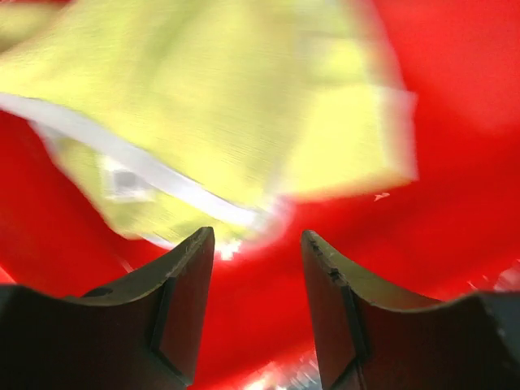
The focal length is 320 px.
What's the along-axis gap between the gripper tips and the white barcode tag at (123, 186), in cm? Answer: approx. 4.9 centimeters
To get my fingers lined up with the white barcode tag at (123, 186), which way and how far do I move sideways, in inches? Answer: left 3.3 inches
